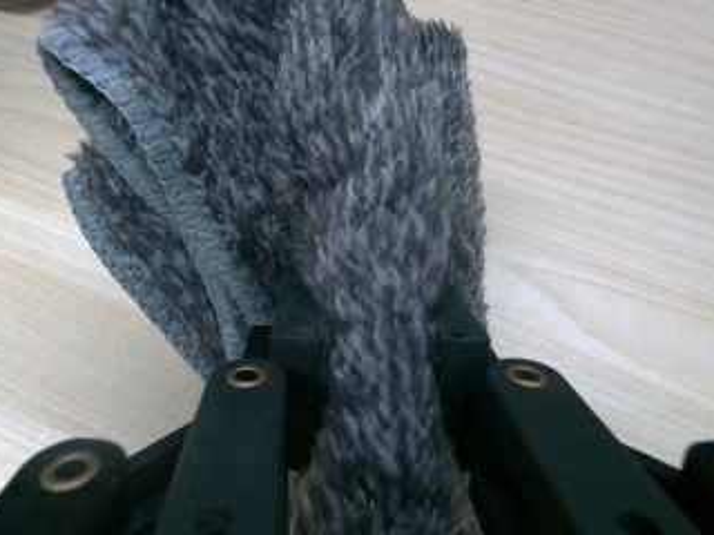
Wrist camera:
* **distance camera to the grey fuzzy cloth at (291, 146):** 7.9 cm
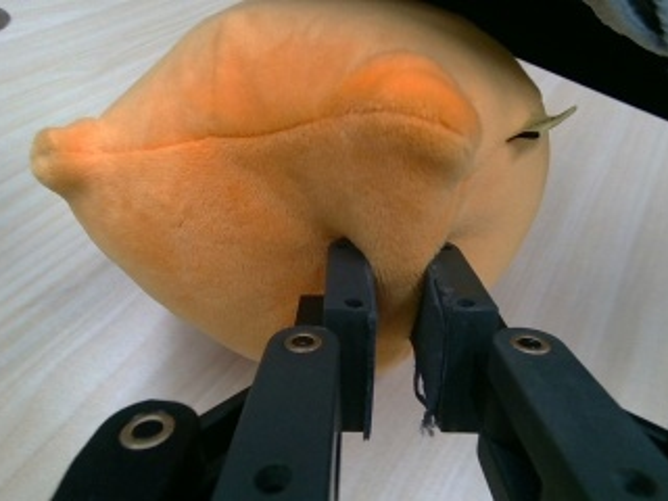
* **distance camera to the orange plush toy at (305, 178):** 9.6 cm
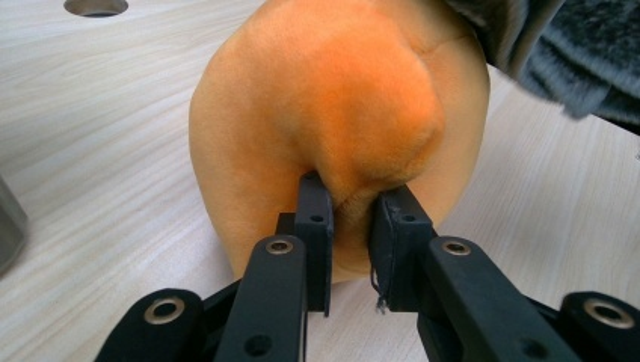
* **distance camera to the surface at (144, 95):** 22.3 cm
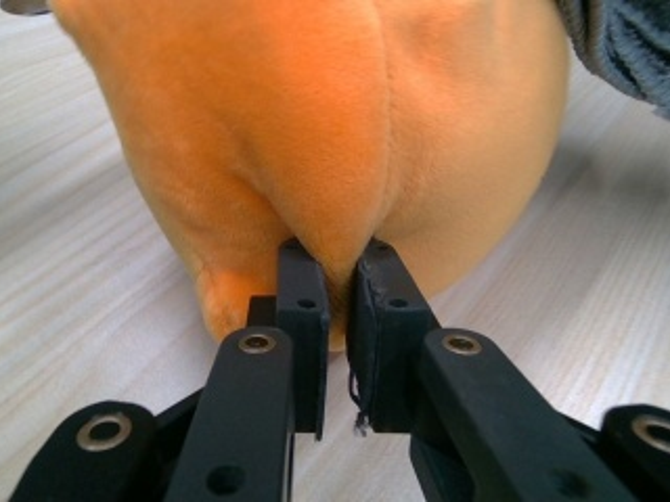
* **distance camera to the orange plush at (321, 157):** 8.1 cm
